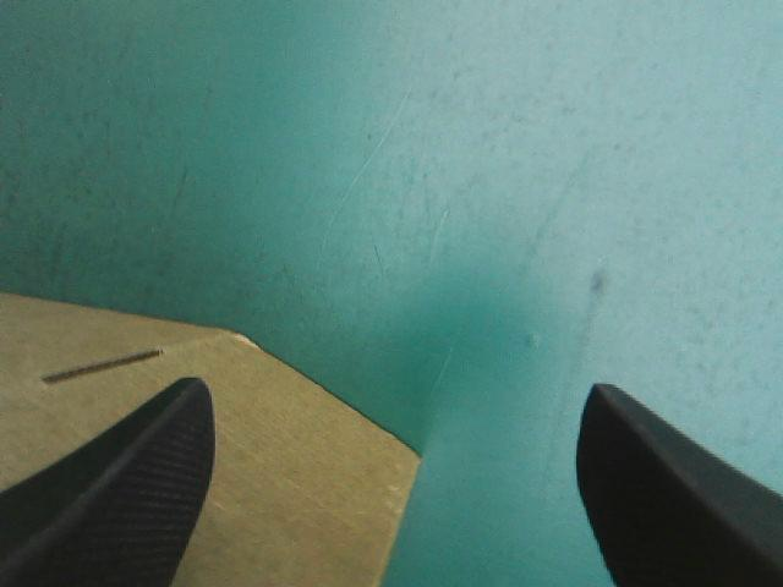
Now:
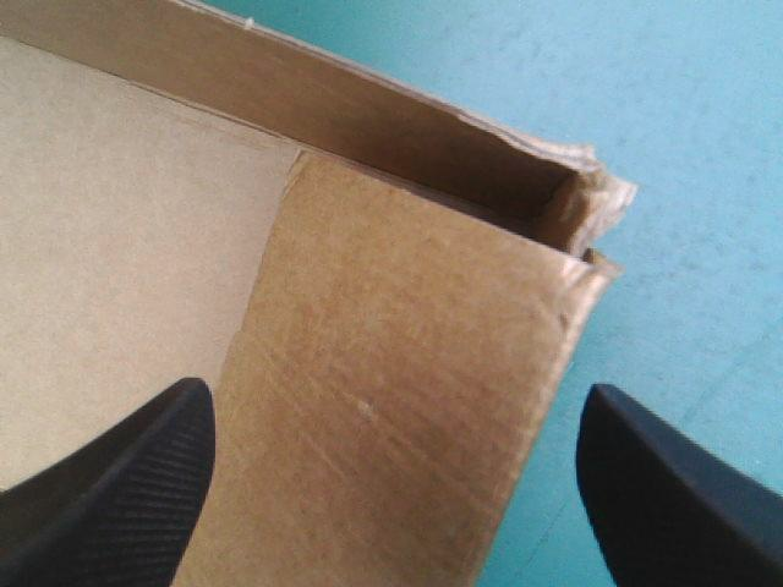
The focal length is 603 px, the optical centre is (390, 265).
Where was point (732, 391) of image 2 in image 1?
[569, 208]
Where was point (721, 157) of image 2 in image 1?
[526, 31]
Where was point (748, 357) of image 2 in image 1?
[575, 179]
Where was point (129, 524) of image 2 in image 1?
on the gripper
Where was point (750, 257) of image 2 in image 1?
[562, 102]
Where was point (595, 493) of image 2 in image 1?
on the gripper
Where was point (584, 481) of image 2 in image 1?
on the gripper
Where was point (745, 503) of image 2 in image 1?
on the gripper
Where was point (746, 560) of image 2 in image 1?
on the gripper
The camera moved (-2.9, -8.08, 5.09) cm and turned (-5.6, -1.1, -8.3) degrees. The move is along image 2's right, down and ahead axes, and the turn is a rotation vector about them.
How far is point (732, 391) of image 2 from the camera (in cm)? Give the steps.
In image 1: (569, 208)
Lens distortion: small
Corrected for the turn = (569, 208) rotated by (5.6, 1.1, 8.3) degrees = (595, 175)
Shift in y = 175 - 391 = -216 px
Pixels from centre = 175 - 265 = -90 px
Depth = (focal length * move down - pixels from centre * move ahead) / shift = (603 * (-8.08) - (-90) * 5.09) / (-216) = (-4872.24 - (-458.1)) / (-216) = -4414.14 / (-216) = 20.4 cm
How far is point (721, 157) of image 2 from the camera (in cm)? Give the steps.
In image 1: (526, 31)
Lens distortion: small
Corrected for the turn = (526, 31) rotated by (5.6, 1.1, 8.3) degrees = (583, -16)
Shift in y = -16 - 157 = -173 px
Pixels from centre = -16 - 265 = -281 px
Depth = (focal length * move down - pixels from centre * move ahead) / shift = (603 * (-8.08) - (-281) * 5.09) / (-173) = (-4872.24 - (-1430.29)) / (-173) = -3441.95 / (-173) = 19.9 cm
